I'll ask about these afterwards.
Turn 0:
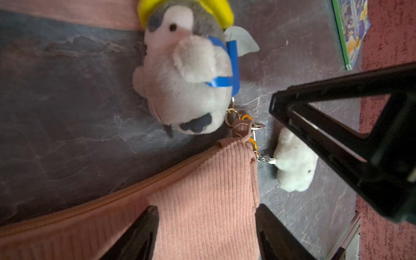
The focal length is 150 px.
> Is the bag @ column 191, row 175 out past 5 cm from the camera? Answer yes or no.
Yes.
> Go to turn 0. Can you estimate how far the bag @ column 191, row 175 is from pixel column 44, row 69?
10.9 cm.
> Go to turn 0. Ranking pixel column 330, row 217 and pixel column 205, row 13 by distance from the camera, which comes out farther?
Pixel column 330, row 217.
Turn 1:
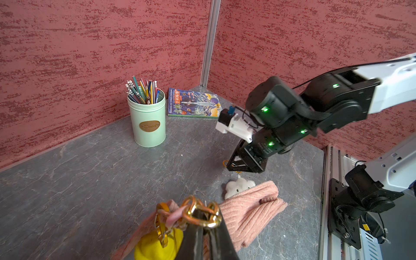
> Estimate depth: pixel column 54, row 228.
29.7 cm.
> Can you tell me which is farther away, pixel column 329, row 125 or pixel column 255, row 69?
Pixel column 255, row 69.
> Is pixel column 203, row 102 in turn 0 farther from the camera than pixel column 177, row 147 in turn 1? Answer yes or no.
No.
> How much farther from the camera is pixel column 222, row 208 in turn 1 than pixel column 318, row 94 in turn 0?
18.6 cm.
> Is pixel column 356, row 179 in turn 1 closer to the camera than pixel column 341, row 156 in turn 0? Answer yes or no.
No.
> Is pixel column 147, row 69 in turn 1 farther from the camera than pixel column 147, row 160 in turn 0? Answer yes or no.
Yes.
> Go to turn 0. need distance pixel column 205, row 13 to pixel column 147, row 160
10.1 cm.
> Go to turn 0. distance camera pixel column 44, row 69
8.1 cm.
